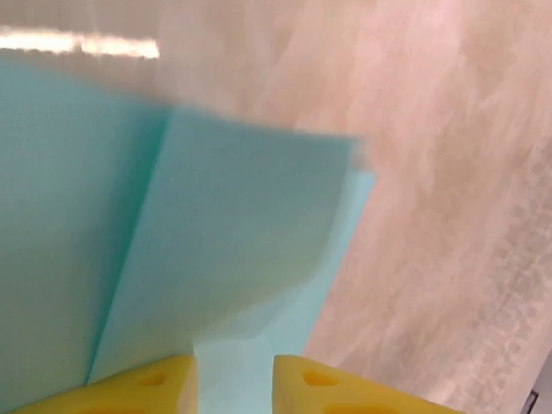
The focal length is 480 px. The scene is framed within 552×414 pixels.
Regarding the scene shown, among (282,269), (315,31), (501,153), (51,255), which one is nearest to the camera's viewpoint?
(51,255)

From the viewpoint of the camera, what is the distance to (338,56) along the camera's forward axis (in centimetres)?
8.9

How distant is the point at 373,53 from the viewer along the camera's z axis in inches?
3.83

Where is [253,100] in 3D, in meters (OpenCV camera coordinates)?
(-0.004, -0.017, 0.077)

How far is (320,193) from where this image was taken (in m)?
0.104

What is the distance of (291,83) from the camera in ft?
0.271

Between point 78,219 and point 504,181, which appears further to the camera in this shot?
point 504,181

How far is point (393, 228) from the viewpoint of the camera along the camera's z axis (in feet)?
0.449

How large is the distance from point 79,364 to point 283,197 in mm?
48

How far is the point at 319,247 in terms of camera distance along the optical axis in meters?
0.112

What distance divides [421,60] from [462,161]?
52mm

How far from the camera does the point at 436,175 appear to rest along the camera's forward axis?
144 mm

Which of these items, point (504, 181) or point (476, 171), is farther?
point (504, 181)

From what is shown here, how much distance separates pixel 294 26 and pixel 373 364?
12.5 centimetres

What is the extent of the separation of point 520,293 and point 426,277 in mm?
172

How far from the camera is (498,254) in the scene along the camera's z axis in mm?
233

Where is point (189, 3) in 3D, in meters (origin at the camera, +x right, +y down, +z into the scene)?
(-0.011, -0.027, 0.062)

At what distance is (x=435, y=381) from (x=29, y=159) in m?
0.232

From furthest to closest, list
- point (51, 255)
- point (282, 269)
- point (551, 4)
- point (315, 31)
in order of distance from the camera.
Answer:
1. point (551, 4)
2. point (282, 269)
3. point (315, 31)
4. point (51, 255)

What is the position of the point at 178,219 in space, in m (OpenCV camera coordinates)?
(-0.016, 0.002, 0.077)

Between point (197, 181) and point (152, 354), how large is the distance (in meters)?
0.032

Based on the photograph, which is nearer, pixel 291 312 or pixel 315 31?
pixel 315 31

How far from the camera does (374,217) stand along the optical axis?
0.413 feet
